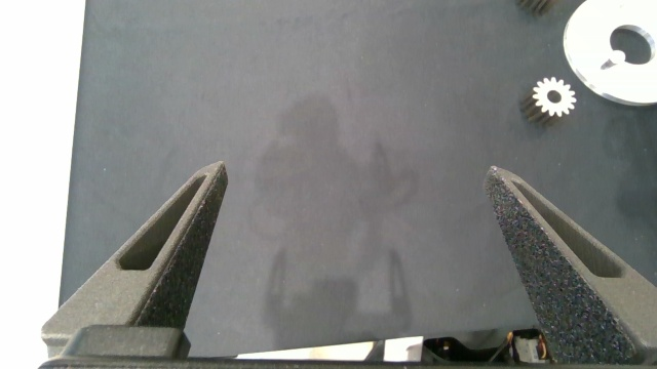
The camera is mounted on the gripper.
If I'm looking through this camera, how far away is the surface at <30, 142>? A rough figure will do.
About 345 mm.
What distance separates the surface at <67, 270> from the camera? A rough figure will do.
About 315 mm.
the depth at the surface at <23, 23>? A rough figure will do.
About 377 mm.
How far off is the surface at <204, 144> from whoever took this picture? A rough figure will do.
About 344 mm.
